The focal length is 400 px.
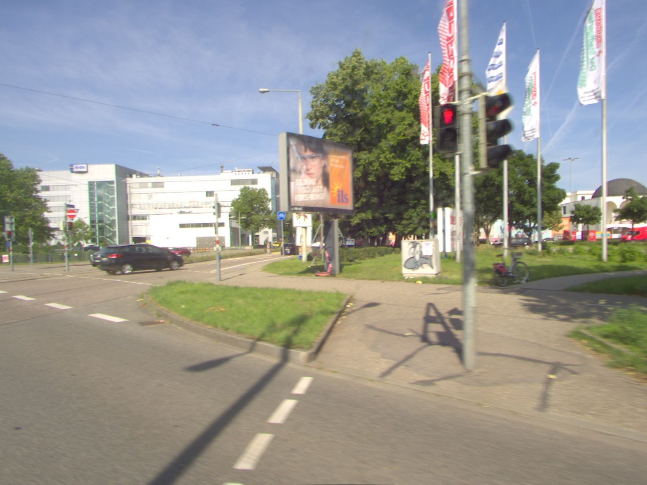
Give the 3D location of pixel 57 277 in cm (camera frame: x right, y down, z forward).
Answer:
(-1321, 170, 2054)

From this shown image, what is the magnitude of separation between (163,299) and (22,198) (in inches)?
2444

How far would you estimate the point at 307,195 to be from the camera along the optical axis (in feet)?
50.8

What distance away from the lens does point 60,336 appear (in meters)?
7.18

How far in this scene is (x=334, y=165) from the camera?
16576 millimetres

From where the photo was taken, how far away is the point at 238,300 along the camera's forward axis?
9.24 metres

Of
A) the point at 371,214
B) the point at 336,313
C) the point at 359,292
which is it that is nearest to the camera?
the point at 336,313

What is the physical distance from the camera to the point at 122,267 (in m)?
21.6

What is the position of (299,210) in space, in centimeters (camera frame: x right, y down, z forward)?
(-87, -116, 1505)

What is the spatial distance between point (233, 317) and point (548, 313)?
6064mm

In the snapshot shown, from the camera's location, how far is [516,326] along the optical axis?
6624 mm

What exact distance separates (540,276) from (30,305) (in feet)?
49.9

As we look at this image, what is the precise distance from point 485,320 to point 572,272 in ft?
29.1

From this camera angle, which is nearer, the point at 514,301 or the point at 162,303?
the point at 514,301

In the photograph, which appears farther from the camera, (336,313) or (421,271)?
(421,271)

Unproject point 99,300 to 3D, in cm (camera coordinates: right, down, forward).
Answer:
(-639, 162, 1171)

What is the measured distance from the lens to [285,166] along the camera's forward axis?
14846mm

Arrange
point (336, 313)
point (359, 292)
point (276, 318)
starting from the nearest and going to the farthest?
point (276, 318)
point (336, 313)
point (359, 292)

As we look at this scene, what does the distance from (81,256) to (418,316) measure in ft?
194

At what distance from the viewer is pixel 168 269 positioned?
23.6 meters

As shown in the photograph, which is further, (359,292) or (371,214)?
(371,214)

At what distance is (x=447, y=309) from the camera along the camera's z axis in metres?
8.31

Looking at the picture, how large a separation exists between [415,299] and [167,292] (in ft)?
22.5
